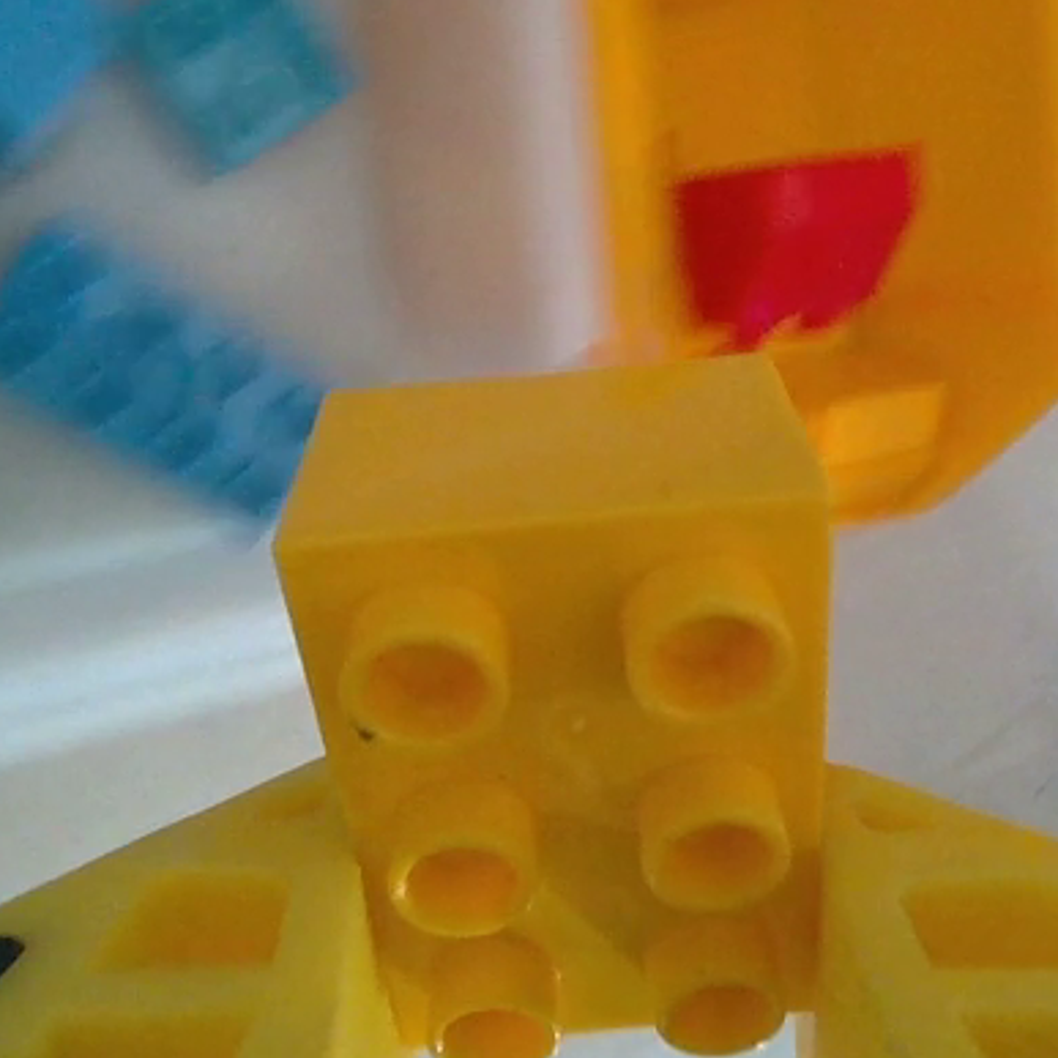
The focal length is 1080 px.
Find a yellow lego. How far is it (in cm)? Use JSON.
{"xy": [559, 580], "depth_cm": 6.3}
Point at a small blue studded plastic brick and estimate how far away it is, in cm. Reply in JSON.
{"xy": [102, 348], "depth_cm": 18.8}
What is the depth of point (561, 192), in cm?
25.3
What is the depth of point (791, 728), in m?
0.069
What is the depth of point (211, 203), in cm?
21.6
